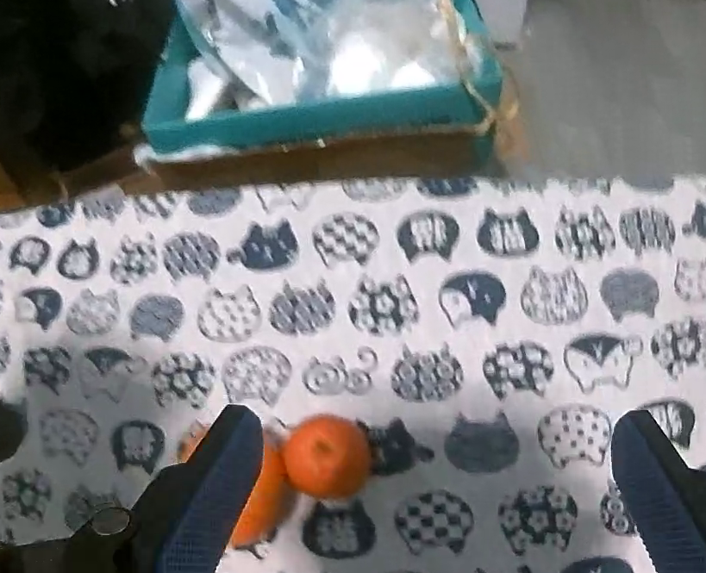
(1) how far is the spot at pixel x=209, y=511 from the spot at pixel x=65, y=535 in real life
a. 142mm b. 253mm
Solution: b
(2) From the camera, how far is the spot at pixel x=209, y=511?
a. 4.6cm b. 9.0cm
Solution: b
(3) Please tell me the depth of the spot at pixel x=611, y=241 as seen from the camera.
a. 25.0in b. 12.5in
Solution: b
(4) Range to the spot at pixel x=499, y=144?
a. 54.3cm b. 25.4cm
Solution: a
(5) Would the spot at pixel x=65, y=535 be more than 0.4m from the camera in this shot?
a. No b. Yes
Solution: a
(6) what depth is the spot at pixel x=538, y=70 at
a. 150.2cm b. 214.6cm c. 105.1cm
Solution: c
